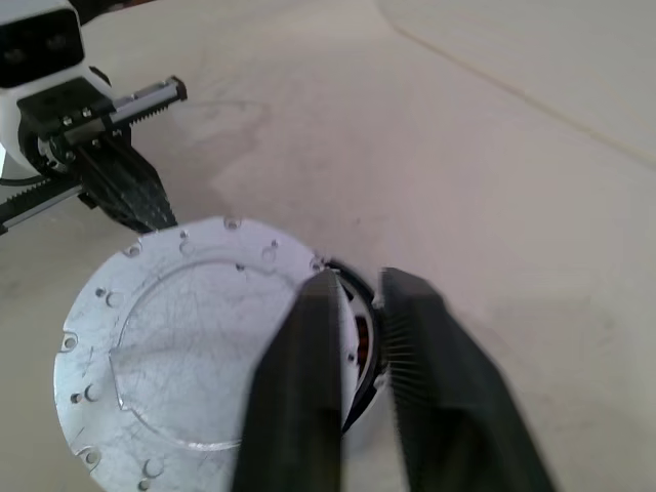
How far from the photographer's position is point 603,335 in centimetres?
18.1

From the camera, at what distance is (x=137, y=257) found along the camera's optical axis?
0.365 ft

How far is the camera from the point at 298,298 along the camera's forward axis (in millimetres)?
80

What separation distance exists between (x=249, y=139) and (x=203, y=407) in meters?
0.25

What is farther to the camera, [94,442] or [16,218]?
[16,218]

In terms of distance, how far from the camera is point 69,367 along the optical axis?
0.10 meters

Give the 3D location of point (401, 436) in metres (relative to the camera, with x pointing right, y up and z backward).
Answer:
(0.014, -0.035, -0.073)

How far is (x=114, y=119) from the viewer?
0.670 ft

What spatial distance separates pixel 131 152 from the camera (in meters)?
0.20

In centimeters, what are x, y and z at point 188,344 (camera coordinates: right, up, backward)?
(-3.4, -2.5, -10.0)

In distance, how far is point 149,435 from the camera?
0.10 meters

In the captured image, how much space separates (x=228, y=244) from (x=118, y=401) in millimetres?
49

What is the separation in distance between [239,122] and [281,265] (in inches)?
9.79

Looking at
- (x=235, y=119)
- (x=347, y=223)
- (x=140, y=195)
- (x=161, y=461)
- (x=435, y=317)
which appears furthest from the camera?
(x=235, y=119)

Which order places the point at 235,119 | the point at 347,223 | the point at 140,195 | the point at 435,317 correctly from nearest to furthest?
1. the point at 435,317
2. the point at 140,195
3. the point at 347,223
4. the point at 235,119

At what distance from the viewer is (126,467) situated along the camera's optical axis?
0.09 meters

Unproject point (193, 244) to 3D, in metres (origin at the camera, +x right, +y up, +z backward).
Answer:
(-0.037, 0.000, -0.114)

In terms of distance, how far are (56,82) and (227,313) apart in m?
0.18

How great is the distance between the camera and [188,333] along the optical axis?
10.2cm

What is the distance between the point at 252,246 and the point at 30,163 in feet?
0.57

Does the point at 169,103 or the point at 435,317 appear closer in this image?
the point at 435,317

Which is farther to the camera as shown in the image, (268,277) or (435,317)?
(268,277)
